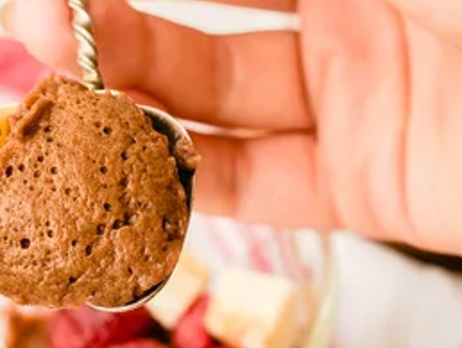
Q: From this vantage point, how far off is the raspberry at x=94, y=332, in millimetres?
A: about 387 millimetres
